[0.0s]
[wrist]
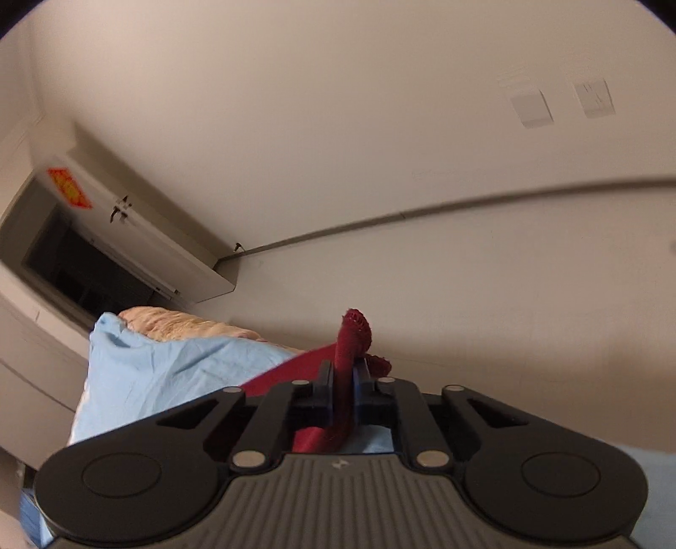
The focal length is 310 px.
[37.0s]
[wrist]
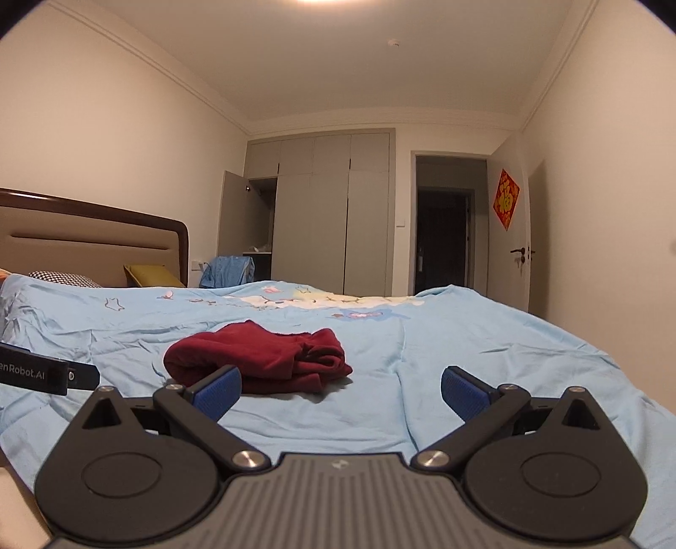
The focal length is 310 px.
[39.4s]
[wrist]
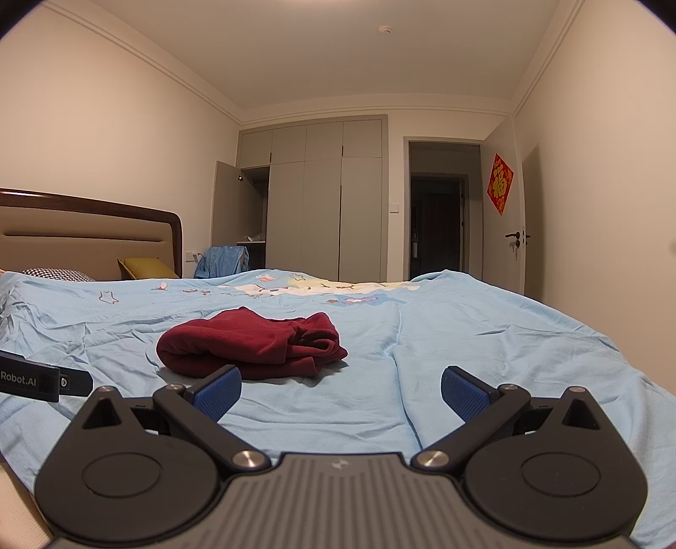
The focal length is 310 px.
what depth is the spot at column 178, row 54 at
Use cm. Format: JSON {"result_cm": 196.6}
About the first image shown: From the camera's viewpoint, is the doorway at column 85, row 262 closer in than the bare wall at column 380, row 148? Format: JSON {"result": false}
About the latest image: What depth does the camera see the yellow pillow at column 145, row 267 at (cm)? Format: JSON {"result_cm": 180.9}
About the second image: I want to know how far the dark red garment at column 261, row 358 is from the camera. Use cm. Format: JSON {"result_cm": 36.4}
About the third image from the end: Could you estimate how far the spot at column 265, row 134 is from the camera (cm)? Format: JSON {"result_cm": 112.4}
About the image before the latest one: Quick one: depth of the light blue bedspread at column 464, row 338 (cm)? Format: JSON {"result_cm": 65.9}
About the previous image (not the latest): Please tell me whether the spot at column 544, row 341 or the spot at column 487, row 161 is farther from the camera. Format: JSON {"result": "spot at column 487, row 161"}
